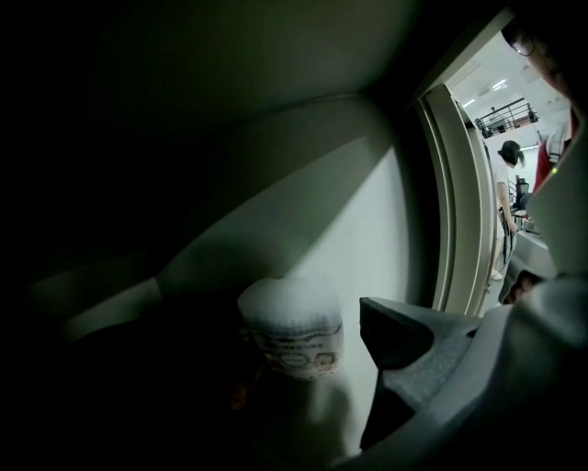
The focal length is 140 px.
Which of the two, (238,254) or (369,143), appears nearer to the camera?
(369,143)

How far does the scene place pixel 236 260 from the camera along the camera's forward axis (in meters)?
0.142

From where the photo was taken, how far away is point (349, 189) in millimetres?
111

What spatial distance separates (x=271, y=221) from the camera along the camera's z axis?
128 mm

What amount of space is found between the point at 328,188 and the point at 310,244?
5.2 cm

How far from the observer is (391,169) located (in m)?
0.102

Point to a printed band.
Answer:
[301, 353]

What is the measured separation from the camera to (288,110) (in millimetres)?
103

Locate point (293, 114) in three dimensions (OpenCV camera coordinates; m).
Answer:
(-0.001, -0.111, 0.104)

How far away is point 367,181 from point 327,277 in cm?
9.4

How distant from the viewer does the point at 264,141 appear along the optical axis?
0.114m

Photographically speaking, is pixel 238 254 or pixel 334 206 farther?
pixel 238 254

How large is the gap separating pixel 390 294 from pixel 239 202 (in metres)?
0.181

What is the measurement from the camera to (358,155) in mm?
104

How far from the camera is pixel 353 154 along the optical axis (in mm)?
105

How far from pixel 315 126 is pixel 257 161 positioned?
2.43 inches

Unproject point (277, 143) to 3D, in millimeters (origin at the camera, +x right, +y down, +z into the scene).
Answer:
(-16, -84, 112)

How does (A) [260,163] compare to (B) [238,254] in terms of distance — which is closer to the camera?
(A) [260,163]
